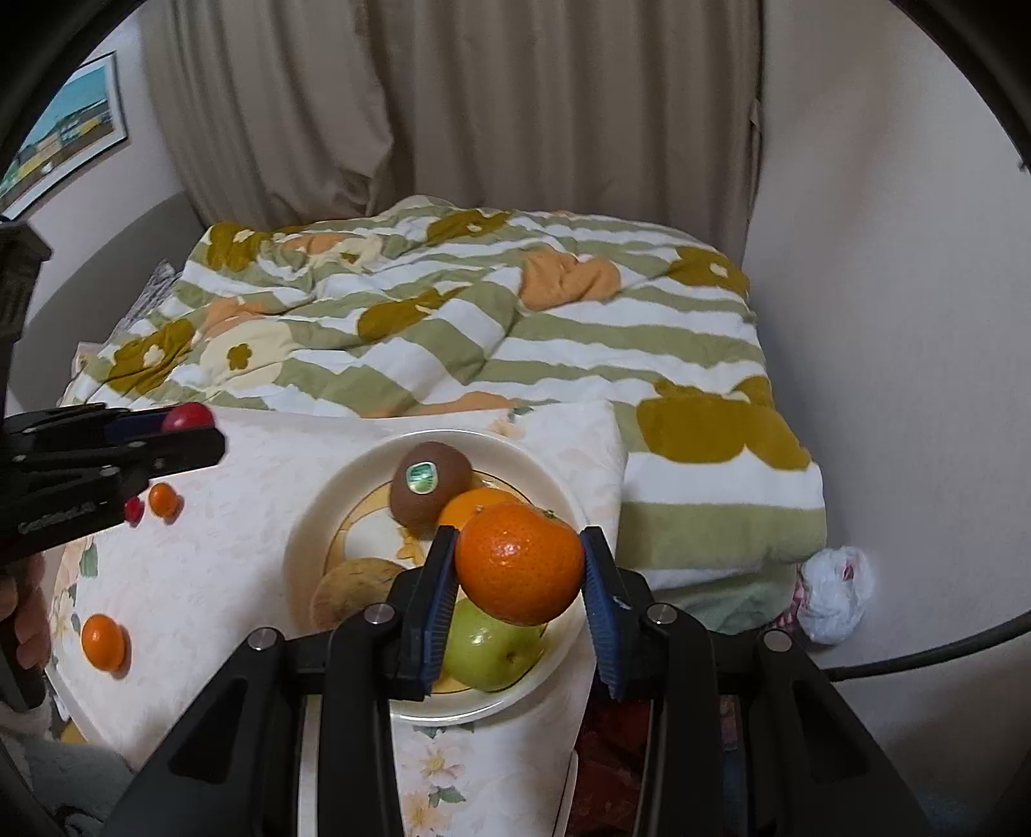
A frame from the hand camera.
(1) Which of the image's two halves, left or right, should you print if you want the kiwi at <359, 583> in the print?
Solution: left
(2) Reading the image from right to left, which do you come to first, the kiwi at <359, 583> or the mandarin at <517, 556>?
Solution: the mandarin
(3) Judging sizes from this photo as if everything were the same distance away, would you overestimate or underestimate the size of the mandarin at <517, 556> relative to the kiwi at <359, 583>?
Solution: overestimate
